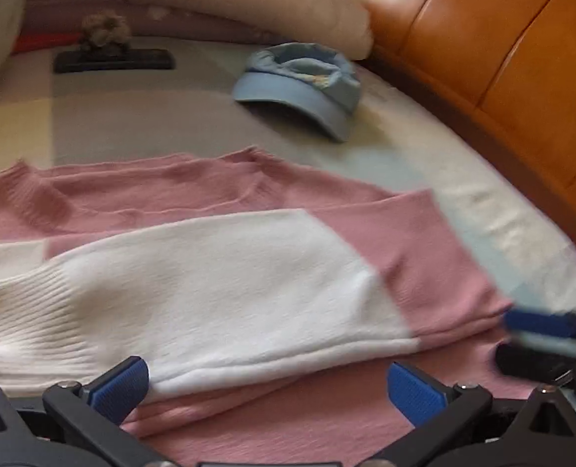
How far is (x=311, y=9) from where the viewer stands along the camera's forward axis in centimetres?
64.5

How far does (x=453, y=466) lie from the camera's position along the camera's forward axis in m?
0.054

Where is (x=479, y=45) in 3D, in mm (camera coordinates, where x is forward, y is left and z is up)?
(661, -420, 424)

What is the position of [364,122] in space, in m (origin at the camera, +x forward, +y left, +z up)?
(0.513, -0.111, 0.162)

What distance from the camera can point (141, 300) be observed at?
16.1cm

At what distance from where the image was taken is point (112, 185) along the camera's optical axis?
0.229m

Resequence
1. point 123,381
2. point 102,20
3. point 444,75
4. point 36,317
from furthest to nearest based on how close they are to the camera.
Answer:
point 444,75 > point 102,20 > point 36,317 > point 123,381

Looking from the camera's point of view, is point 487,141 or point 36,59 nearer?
point 36,59

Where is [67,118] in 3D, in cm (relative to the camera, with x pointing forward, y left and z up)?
(28.4, 19.7, 11.1)

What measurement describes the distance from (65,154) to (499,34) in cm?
82.3

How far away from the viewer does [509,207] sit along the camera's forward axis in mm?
495

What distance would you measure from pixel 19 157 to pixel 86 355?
0.190 metres

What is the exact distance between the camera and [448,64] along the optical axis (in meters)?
0.726

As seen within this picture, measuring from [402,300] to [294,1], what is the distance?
0.636 m

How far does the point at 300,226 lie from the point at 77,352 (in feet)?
0.509

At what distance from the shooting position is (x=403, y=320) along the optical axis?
0.204 meters

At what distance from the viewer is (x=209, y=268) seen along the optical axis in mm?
190

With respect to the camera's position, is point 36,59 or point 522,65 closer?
point 36,59

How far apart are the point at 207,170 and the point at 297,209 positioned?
7.3cm

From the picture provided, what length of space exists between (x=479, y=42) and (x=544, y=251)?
19.86 inches

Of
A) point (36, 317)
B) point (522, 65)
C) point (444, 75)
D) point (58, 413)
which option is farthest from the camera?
point (444, 75)

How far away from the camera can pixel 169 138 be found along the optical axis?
12.00 inches

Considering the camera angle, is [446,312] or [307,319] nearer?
[307,319]
